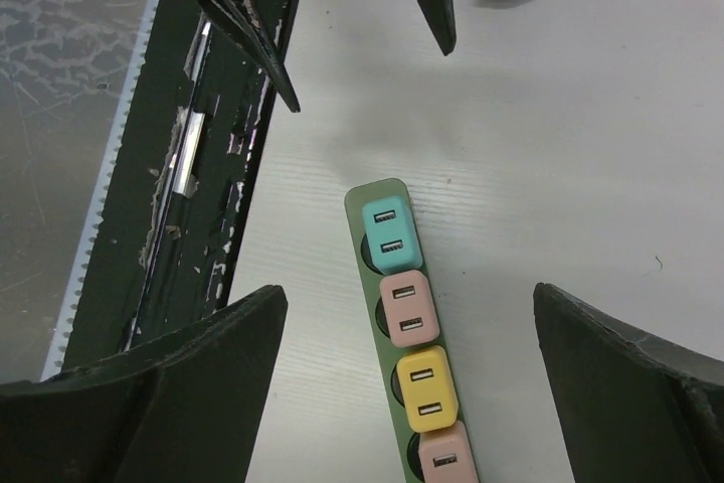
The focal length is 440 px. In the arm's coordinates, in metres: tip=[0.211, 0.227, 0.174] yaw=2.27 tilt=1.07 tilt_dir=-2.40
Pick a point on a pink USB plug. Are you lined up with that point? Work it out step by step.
Pink USB plug: at (405, 289)
Where the gripper would land, going straight down: (420, 303)
Error right in the picture: about -0.008 m
Error up in the picture: about 0.007 m
Picture right, in the arm's axes = (cos(yaw), sin(yaw)) = (cos(2.27), sin(2.27)) = (-0.644, 0.765)
Picture up, in the arm's axes = (-sin(yaw), cos(yaw)) = (-0.765, -0.644)
Move = error right * picture right + error up * picture up = -0.008 * (-0.644, 0.765) + 0.007 * (-0.765, -0.644) = (0.000, -0.011) m
Goal = tip + move = (0.211, 0.227) + (0.000, -0.011) = (0.211, 0.216) m
Length of the move = sqrt(0.000^2 + (-0.011)^2) = 0.011 m
Lined up (within 0.02 m)? 0.011 < 0.02, so yes
